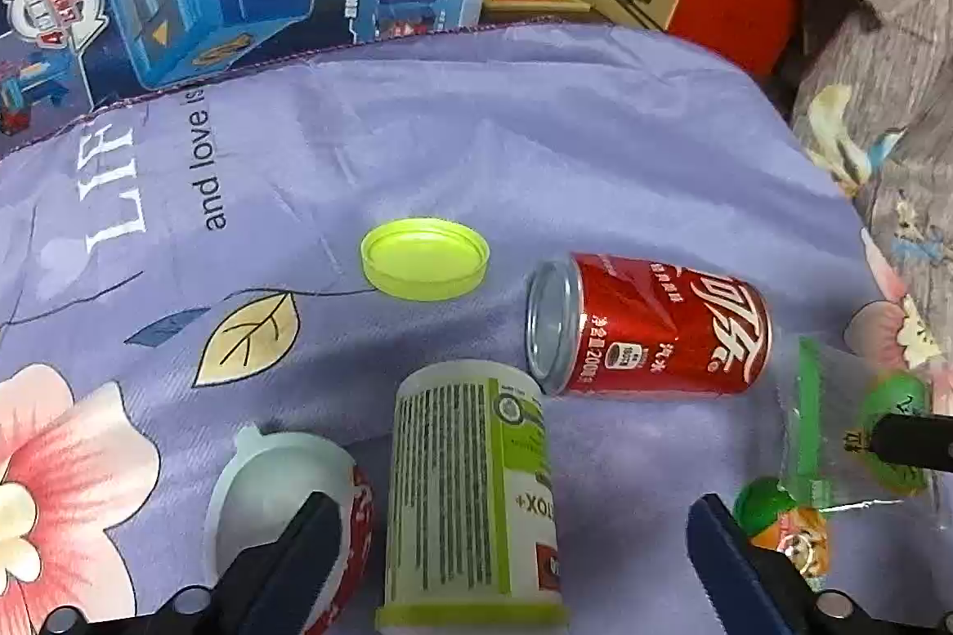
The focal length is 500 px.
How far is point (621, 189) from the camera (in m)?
0.273
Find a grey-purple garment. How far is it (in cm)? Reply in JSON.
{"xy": [554, 139], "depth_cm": 27.6}
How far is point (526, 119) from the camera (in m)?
0.276
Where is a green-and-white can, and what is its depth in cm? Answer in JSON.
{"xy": [472, 589], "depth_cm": 11.2}
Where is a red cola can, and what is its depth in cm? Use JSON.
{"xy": [608, 324], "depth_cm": 16.9}
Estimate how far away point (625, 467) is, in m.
0.197
